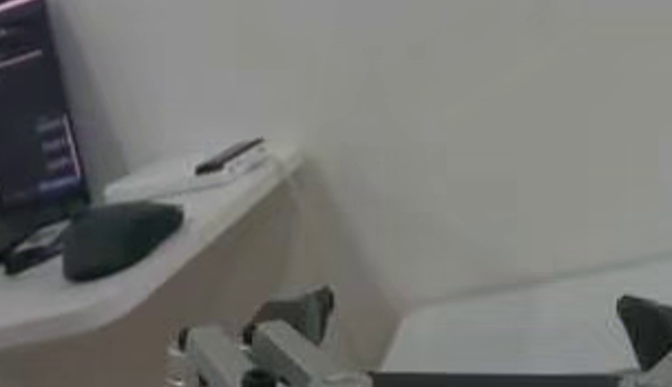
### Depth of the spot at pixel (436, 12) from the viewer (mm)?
713 mm

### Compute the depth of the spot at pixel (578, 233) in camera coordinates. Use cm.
73.1 cm

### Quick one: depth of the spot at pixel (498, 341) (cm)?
68.5 cm

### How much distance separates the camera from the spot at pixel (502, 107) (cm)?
71.9 cm

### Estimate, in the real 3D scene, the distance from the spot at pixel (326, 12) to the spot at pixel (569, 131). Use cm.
27.9 cm

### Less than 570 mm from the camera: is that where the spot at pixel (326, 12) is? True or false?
false

